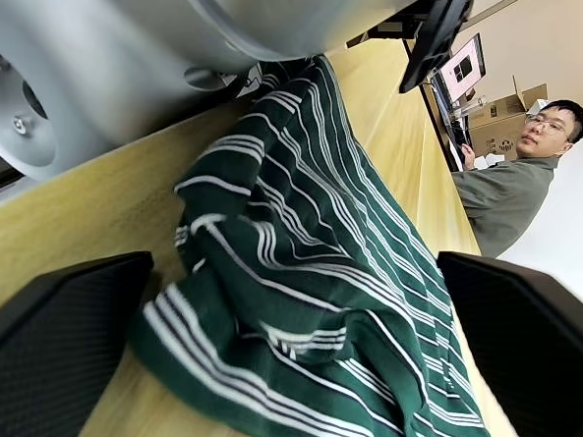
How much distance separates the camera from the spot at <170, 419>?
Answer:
Around 90mm.
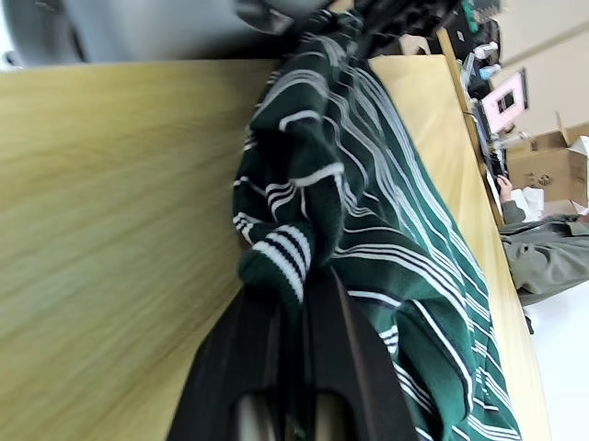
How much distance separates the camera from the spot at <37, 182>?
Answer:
Around 63mm.
